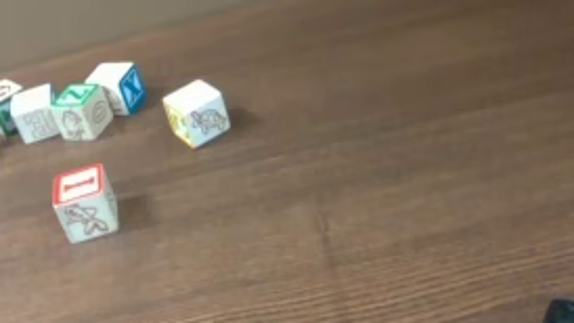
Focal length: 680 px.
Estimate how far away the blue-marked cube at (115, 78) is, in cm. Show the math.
True span ≈ 4.3 cm
Opposite edges: (102, 63), (139, 106)
Apparent span = √((139 - 102)² + (106 - 63)²) = 57 px
Depth = focal length × true span / apparent span = 680 × 4.3 / 57 = 51.3 cm
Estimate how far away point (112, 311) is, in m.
0.346
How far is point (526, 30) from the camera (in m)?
0.474
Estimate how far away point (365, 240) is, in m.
0.344
